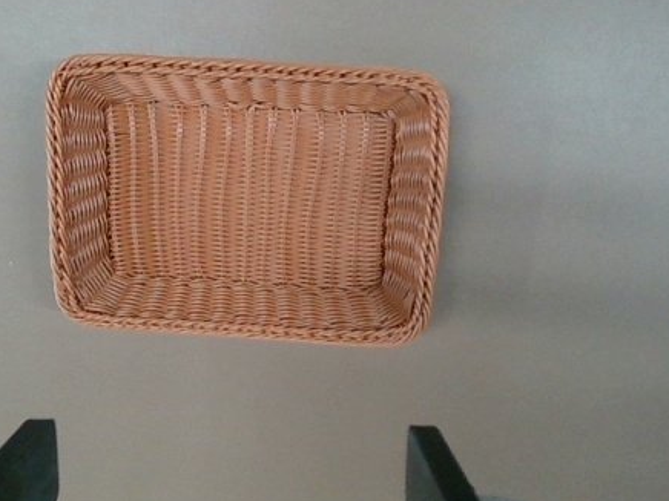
1. Estimate the physical length of the brown basket at (237, 196) from the picture.
around 342 mm
